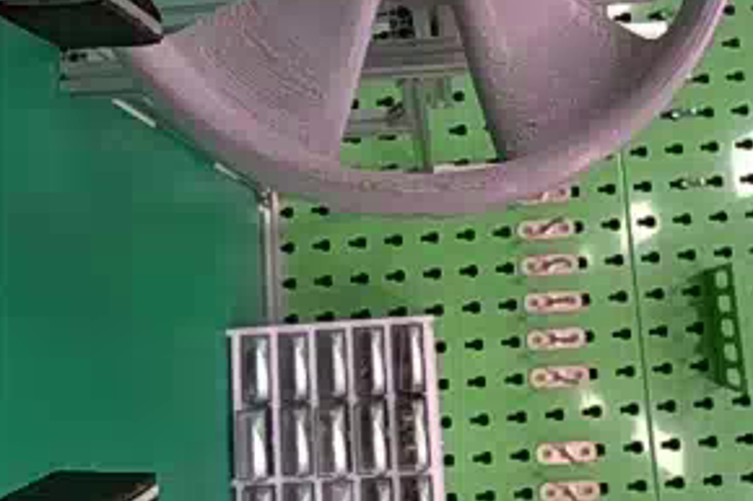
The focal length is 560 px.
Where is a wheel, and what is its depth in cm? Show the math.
Pixel: (253, 79)
Edges: (138, 79), (684, 79)
Size in pixels = 684 - 138 = 546 px
Real size ~ 21.9 cm
Depth = focal length * real size / size in pixels = 560 * 21.9 / 546 = 22.5 cm
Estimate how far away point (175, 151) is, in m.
0.534
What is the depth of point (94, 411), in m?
0.388
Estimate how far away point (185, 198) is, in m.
0.548
